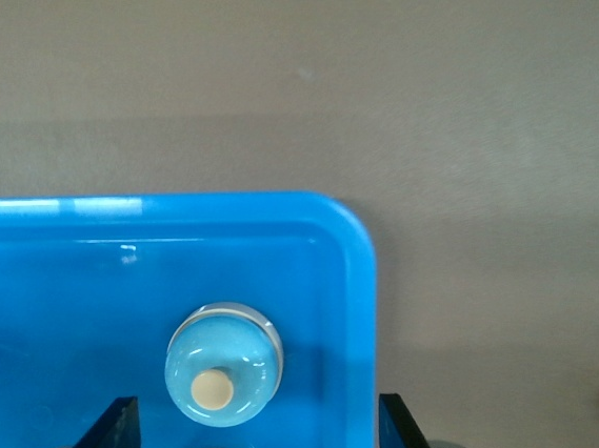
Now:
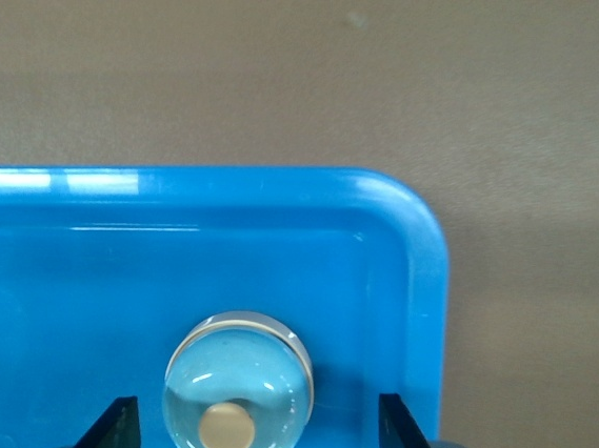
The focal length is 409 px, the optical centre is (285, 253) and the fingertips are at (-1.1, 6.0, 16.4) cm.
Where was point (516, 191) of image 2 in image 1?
[435, 202]
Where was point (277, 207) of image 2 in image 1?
[248, 222]
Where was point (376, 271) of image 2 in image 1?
[327, 269]
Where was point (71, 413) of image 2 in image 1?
[94, 387]
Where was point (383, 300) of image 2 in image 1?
[332, 290]
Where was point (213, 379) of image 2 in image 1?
[202, 353]
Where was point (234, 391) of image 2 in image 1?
[218, 361]
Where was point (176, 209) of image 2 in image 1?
[171, 225]
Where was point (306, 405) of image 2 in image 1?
[275, 372]
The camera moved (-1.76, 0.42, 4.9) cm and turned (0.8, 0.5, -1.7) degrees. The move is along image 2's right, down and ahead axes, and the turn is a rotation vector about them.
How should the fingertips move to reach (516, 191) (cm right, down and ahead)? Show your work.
Match in image 1: (435, 202)
Lens distortion: small
Corrected for the turn = (435, 202) rotated by (-0.8, -0.5, 1.7) degrees = (432, 212)
Disparity in x = 432 - 516 = -84 px
Pixels from centre = 432 - 285 = 147 px
Depth = (focal length × move right - pixels from centre × move ahead) / disparity = (409 × (-1.76) - 147 × 4.9) / (-84) = (-719.84 - 720.3) / (-84) = -1440.14 / (-84) = 17.1 cm
Right of the camera = (x - centre x) × depth / focal length = (516 - 285) × 17.1 / 409 = 9.7 cm
Down from the camera = (y - centre y) × depth / focal length = (191 - 253) × 17.1 / 409 = -2.6 cm
Offset = (right, down, depth) - fingertips = (9.7, -2.6, 17.1) - (-1.1, 6.0, 16.4) = (10.8, -8.6, 0.7) cm
Would the fingertips close on that exact spot? no
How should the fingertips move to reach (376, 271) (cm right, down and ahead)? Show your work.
Match in image 1: (327, 269)
Lens distortion: small
Corrected for the turn = (327, 269) rotated by (-0.8, -0.5, 1.7) degrees = (323, 276)
Disparity in x = 323 - 376 = -53 px
Pixels from centre = 323 - 285 = 38 px
Depth = (focal length × move right - pixels from centre × move ahead) / disparity = (409 × (-1.76) - 38 × 4.9) / (-53) = (-719.84 - 186.2) / (-53) = -906.04 / (-53) = 17.1 cm
Right of the camera = (x - centre x) × depth / focal length = (376 - 285) × 17.1 / 409 = 3.8 cm
Down from the camera = (y - centre y) × depth / focal length = (271 - 253) × 17.1 / 409 = 0.8 cm
Offset = (right, down, depth) - fingertips = (3.8, 0.8, 17.1) - (-1.1, 6.0, 16.4) = (4.9, -5.2, 0.7) cm
Would the fingertips close on that exact spot? no
